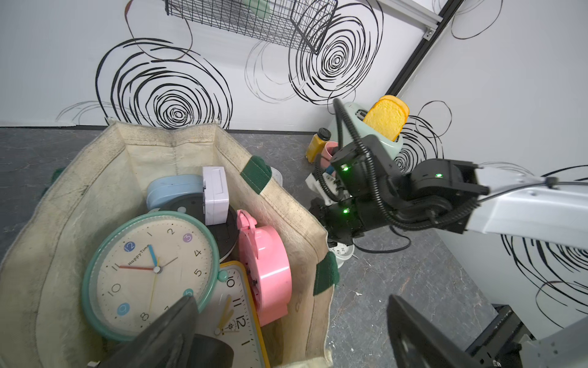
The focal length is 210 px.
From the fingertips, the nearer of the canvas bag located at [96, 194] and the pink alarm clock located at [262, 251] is the pink alarm clock.
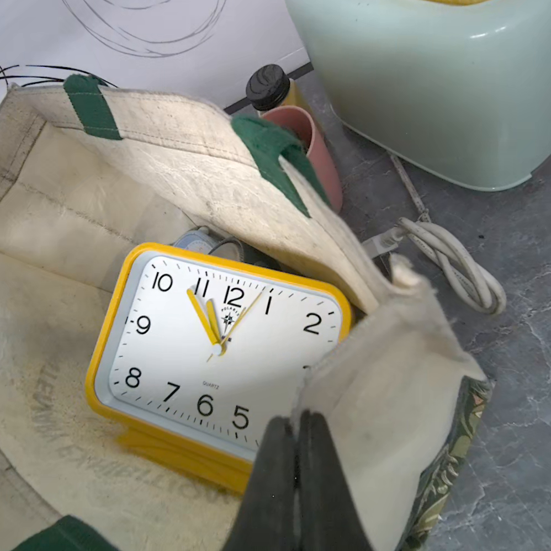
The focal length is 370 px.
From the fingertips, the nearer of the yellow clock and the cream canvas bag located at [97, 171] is the yellow clock.
